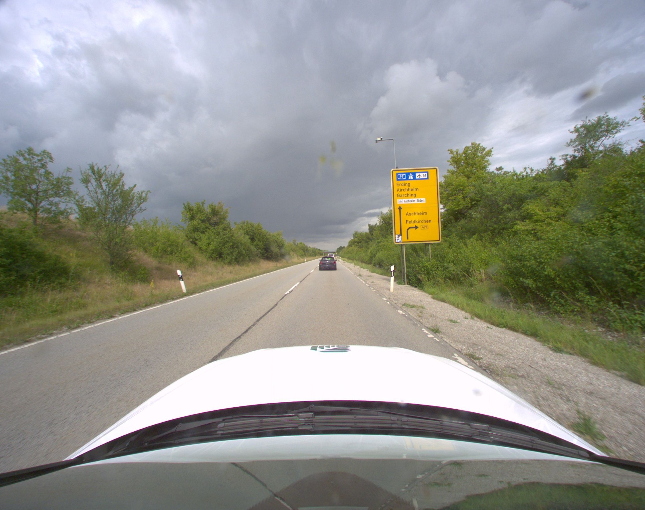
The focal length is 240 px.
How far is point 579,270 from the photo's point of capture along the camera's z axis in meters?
5.80

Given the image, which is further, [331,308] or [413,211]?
[413,211]

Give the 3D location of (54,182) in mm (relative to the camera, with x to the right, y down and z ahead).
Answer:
(-12416, -3180, 11001)

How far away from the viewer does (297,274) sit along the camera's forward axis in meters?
19.2

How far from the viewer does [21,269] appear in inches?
315

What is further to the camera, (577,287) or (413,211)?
(413,211)

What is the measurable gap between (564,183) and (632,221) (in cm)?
664

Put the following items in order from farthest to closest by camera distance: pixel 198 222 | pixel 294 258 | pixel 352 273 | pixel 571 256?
pixel 294 258
pixel 198 222
pixel 352 273
pixel 571 256

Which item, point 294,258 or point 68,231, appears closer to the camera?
point 68,231

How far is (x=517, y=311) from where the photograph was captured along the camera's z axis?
20.5 ft

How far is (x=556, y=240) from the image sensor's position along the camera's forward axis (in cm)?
583

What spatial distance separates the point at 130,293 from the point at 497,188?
684 inches

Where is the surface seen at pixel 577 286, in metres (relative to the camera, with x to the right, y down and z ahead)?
(5.74, 0.75, 5.53)

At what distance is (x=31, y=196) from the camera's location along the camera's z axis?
10396 millimetres

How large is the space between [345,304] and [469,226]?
10.1 meters

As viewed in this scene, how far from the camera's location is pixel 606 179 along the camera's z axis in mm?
6244

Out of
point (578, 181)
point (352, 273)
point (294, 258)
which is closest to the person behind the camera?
point (578, 181)

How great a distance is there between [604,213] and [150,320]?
37.1 feet

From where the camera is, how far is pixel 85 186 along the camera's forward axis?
1091 cm

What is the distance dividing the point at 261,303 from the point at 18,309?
694 centimetres

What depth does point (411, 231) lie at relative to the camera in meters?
12.4

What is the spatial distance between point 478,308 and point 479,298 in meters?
2.03

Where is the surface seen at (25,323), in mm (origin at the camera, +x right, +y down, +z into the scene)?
(-8065, 1837, 6457)
